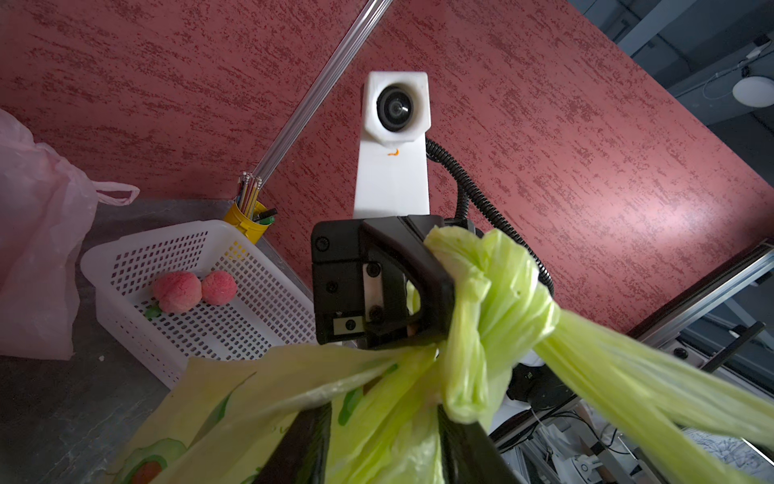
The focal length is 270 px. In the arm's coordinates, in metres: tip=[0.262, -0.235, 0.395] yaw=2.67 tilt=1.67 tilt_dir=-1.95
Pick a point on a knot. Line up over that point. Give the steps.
Knot: at (499, 310)
Going straight down, the gripper lands at: (384, 394)
Offset right in the picture ≈ 0.000 m
Offset up in the picture ≈ -0.008 m (as if seen from straight overhead; perspective puts the point's pixel above the landing spot)
Picture right, in the arm's axes = (cos(yaw), sin(yaw)) = (cos(2.67), sin(2.67)) = (-0.891, 0.454)
Picture up, in the arm's axes = (-sin(yaw), cos(yaw)) = (-0.454, -0.891)
Move = offset right × picture right + offset up × picture up = 0.000 × (-0.891, 0.454) + (-0.008) × (-0.454, -0.891) = (0.004, 0.007) m
Target = tip + move = (0.262, -0.235) + (0.004, 0.007) = (0.266, -0.228) m
Length of the move = √(0.004² + 0.007²) = 0.008 m
Lined up before the move (within 0.02 m)? 0.008 < 0.02, so yes
